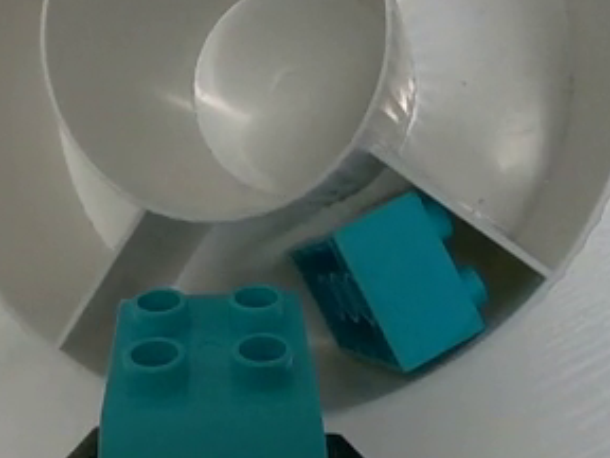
Prompt: Between the teal brick at pixel (212, 444) and the dish at pixel (494, 41), what's closest to the camera?
Response: The teal brick.

Prompt: Between pixel (416, 121) and pixel (83, 28), what's closest to the camera?
Response: Pixel (83, 28).

Prompt: Between pixel (246, 300) and pixel (291, 423), what's closest to the camera?
Response: Pixel (291, 423).

Prompt: Between pixel (39, 450) and pixel (168, 397), what's closest to the camera?
Response: Pixel (168, 397).

Prompt: How far into the scene is pixel (314, 149), counting from the camera? No need to be exact. Spell it out.
Response: Two hundred thirty-two millimetres.

Prompt: What's the straight distance from the teal brick at pixel (212, 444) over to the dish at pixel (494, 41)? No need to be exact. Spell it out.
Response: One hundred sixty-two millimetres.

Prompt: Please give distance of pixel (416, 121) from pixel (291, 423). No need to be exact. Spell it out.
Response: One hundred forty-one millimetres.

Prompt: need distance pixel (246, 300) to pixel (168, 397)
No need to be exact. Spell it out.
Response: Thirty-four millimetres.

